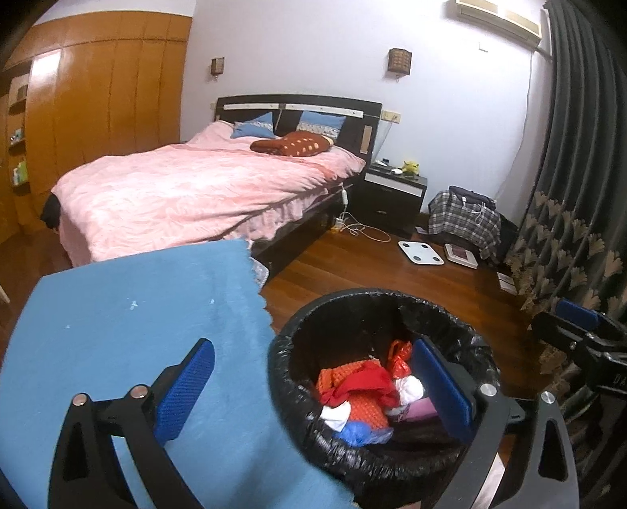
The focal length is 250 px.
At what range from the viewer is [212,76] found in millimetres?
2323

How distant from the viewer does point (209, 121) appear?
264.2 cm

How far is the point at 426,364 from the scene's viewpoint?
0.093 meters

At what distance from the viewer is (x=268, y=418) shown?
0.762 feet

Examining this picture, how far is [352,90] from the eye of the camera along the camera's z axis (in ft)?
6.083

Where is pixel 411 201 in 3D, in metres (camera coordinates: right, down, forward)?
(0.733, -0.404, 1.721)

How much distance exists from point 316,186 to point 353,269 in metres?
0.525

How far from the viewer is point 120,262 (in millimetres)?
431

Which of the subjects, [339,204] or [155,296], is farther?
[339,204]

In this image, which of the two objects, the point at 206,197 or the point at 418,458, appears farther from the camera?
the point at 206,197

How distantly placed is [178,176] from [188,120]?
2.662 metres

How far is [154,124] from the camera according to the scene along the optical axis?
2.480m

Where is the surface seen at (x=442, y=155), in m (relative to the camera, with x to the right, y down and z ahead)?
(1.094, -0.853, 1.765)

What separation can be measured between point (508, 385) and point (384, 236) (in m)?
1.381

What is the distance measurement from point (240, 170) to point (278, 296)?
62.6 cm

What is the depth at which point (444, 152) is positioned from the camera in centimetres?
175.1

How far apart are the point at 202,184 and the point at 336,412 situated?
87.0 cm

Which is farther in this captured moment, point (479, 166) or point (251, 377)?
point (479, 166)

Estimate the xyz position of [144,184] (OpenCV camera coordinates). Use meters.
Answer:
(-0.672, -0.293, 0.787)

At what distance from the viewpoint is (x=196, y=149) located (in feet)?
5.618

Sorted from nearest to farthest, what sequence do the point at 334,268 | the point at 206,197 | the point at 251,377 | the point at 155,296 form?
the point at 251,377 < the point at 155,296 < the point at 206,197 < the point at 334,268

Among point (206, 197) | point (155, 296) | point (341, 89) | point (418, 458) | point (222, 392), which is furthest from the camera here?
point (341, 89)

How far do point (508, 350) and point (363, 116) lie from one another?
6.745 feet
